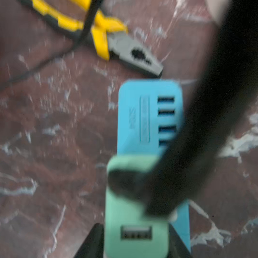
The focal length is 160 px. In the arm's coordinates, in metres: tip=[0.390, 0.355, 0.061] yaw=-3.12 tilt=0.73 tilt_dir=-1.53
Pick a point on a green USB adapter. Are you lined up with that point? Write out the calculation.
Green USB adapter: pixel (135, 237)
Spot straight below the gripper: (132, 231)
Offset right in the picture ≈ 0.001 m
Offset up in the picture ≈ 0.006 m (measured parallel to the ground, though from here the point appears below the landing spot)
Picture right, in the arm's axes = (cos(yaw), sin(yaw)) = (cos(-3.12), sin(-3.12)) = (-1.000, -0.022)
Picture up, in the arm's axes = (-sin(yaw), cos(yaw)) = (0.022, -1.000)
Move = offset right · picture right + offset up · picture up = 0.001 · (-1.000, -0.022) + 0.006 · (0.022, -1.000) = (-0.001, -0.006) m
Target = tip + move = (0.390, 0.355) + (-0.001, -0.006) = (0.389, 0.349) m
Distance to move = √((-0.001)² + (-0.006)²) = 0.006 m
Lined up (within 0.02 m)? 0.006 < 0.02, so yes
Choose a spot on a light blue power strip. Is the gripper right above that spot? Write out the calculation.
Light blue power strip: pixel (145, 117)
Spot straight below the gripper: (132, 231)
Offset right in the picture ≈ 0.009 m
Offset up in the picture ≈ 0.071 m
Picture right, in the arm's axes = (cos(yaw), sin(yaw)) = (cos(-3.12), sin(-3.12)) = (-1.000, -0.022)
Picture up, in the arm's axes = (-sin(yaw), cos(yaw)) = (0.022, -1.000)
Move = offset right · picture right + offset up · picture up = 0.009 · (-1.000, -0.022) + 0.071 · (0.022, -1.000) = (-0.007, -0.071) m
Target = tip + move = (0.390, 0.355) + (-0.007, -0.071) = (0.383, 0.284) m
Distance to move = √((-0.007)² + (-0.071)²) = 0.071 m
Lined up (within 0.02 m)? 0.071 ≥ 0.02, so no
